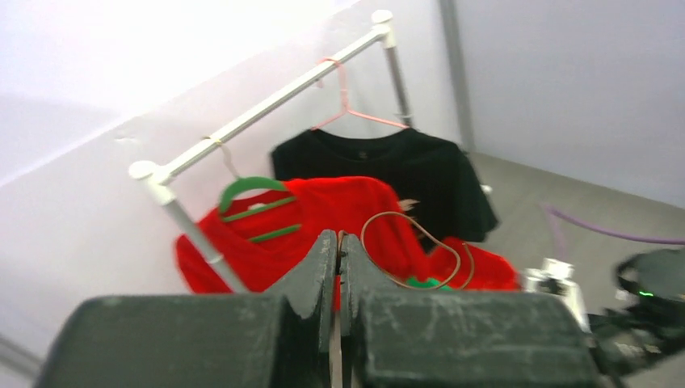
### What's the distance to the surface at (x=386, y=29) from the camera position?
approximately 62.7 cm

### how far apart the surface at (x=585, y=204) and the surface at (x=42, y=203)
approximately 112.7 cm

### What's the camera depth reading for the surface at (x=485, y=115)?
approximately 106.4 cm

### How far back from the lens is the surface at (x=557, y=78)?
approximately 83.4 cm

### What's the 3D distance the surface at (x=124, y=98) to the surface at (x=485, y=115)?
approximately 93.9 cm

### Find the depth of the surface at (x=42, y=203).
approximately 56.8 cm

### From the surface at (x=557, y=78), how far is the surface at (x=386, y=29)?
approximately 48.7 cm

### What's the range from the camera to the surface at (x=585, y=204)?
approximately 85.0 cm

